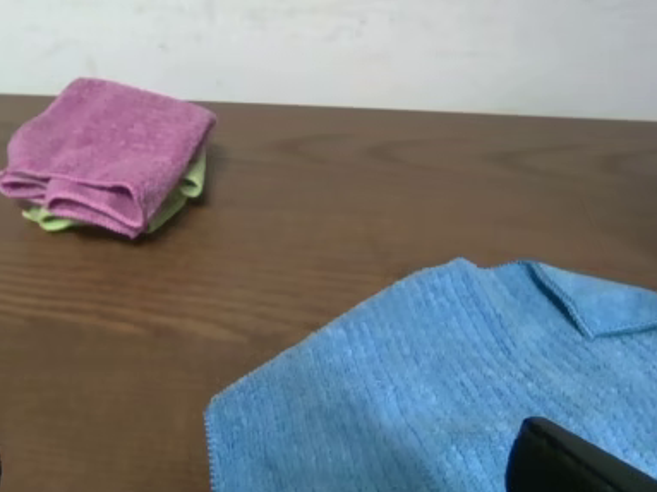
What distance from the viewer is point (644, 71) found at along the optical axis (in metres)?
0.613

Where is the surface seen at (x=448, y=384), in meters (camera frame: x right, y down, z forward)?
(0.063, 0.074, 0.310)

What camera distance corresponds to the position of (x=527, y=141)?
568 millimetres

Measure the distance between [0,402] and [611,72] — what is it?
2.062ft

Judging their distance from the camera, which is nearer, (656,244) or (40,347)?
(40,347)

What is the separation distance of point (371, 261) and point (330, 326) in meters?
0.079

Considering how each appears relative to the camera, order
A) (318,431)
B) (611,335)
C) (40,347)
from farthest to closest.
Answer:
(611,335)
(40,347)
(318,431)

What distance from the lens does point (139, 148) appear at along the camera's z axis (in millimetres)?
389

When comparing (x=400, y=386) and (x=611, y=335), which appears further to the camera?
(x=611, y=335)

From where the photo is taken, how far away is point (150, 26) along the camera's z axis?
1.898 feet

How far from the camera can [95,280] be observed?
0.355 m

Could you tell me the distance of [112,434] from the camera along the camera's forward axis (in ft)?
0.869

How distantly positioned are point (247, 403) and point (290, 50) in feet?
1.395

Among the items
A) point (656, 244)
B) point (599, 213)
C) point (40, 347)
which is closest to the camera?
point (40, 347)

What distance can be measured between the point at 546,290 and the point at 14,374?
12.96 inches

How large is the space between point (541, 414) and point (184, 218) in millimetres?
271

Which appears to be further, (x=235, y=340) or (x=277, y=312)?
(x=277, y=312)

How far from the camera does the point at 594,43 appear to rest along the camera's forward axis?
0.598m

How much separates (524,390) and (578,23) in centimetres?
42.7

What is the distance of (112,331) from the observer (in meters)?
0.320

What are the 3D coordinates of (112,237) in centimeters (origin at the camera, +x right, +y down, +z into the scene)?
(-16.0, -0.6, 39.5)

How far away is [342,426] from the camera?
0.934ft

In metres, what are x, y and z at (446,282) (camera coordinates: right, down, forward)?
(0.075, 0.023, 0.378)
